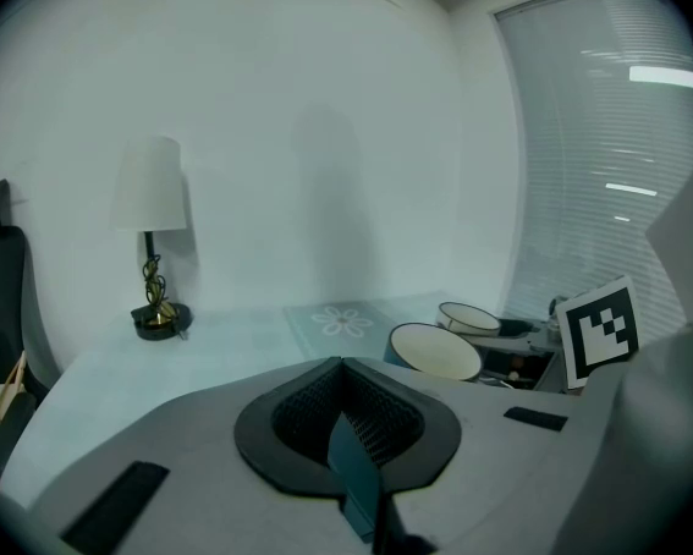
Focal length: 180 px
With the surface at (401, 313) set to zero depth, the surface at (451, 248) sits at twenty-five centimetres.
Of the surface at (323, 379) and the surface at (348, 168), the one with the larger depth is the surface at (348, 168).
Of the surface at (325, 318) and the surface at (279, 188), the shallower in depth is the surface at (279, 188).
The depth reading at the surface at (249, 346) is thirty-two centimetres.
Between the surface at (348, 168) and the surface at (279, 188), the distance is twenty-one centimetres.
